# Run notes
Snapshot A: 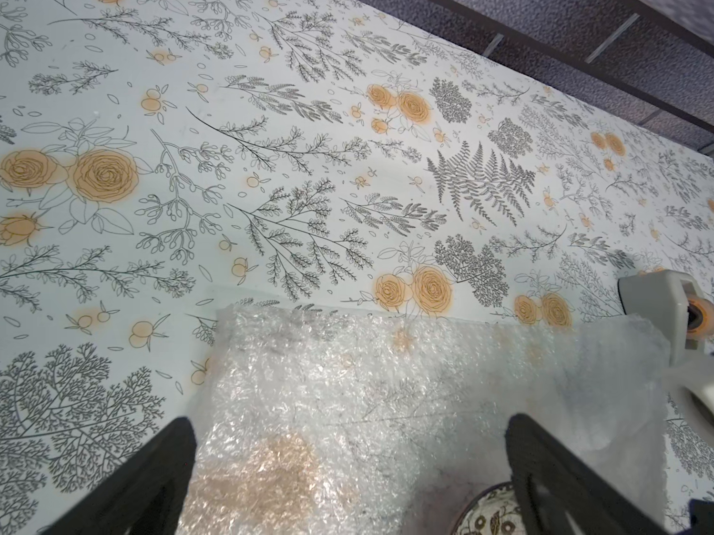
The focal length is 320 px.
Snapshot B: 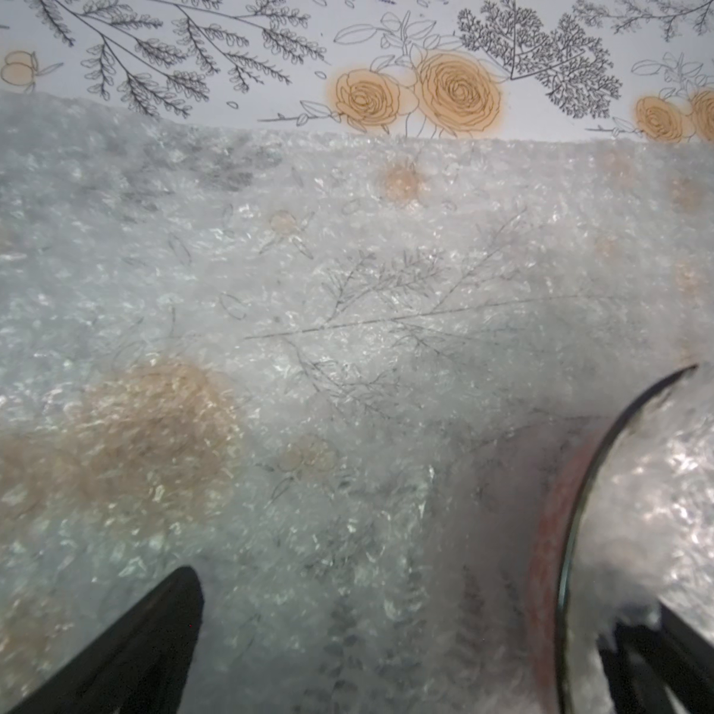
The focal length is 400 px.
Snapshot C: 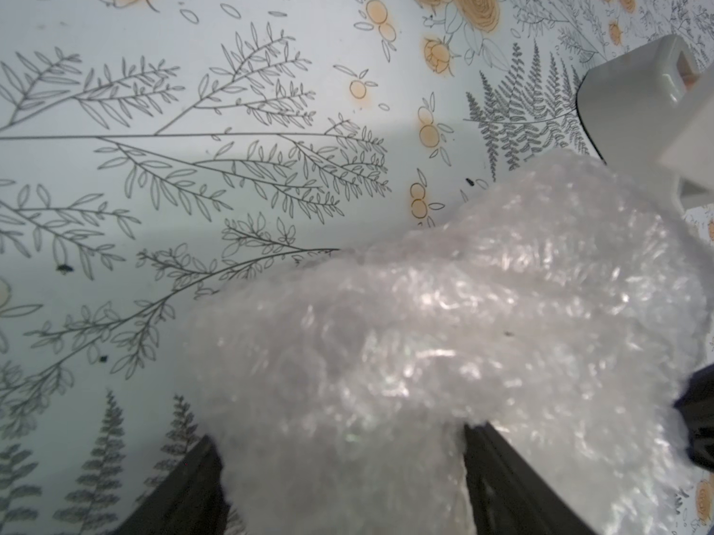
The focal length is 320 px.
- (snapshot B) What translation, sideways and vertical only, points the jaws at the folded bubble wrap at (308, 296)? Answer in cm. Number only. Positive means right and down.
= -2.8, -4.3
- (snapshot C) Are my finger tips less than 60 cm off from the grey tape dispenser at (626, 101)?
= yes
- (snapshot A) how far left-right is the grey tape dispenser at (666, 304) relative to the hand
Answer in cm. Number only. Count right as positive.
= +32.8
